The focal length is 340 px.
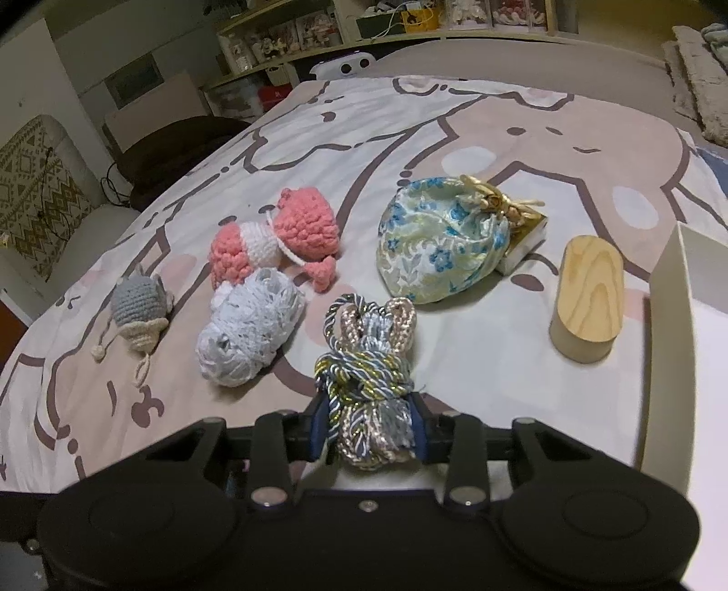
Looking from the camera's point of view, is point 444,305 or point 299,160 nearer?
point 444,305

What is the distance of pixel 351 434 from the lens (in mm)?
124

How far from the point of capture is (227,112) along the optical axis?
4.844 ft

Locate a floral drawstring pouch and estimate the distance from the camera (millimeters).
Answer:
(441,240), 193 millimeters

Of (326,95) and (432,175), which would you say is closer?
(432,175)

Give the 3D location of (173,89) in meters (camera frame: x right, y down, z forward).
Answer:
(-1.007, -1.146, 1.207)

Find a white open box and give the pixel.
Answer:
(673,328)

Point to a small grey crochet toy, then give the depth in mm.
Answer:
(138, 309), 212 mm

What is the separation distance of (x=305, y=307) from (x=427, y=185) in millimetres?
117

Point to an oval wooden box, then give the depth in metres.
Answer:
(587,296), 0.170 metres

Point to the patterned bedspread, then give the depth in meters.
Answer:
(500, 136), 0.319 meters

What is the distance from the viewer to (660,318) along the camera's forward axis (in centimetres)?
13.8

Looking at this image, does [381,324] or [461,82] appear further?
[461,82]

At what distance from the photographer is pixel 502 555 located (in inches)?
1.58

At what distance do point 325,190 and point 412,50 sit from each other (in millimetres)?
722

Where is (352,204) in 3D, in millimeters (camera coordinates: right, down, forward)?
(-17, -99, 291)

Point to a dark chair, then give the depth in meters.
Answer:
(173,150), 0.911 meters

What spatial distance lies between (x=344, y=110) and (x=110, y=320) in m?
0.43

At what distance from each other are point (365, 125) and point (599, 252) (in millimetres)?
337

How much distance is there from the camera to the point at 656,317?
0.14 meters

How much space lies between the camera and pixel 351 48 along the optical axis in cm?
93.3

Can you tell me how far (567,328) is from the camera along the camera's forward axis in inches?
6.39

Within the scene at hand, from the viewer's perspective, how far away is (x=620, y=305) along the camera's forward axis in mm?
160
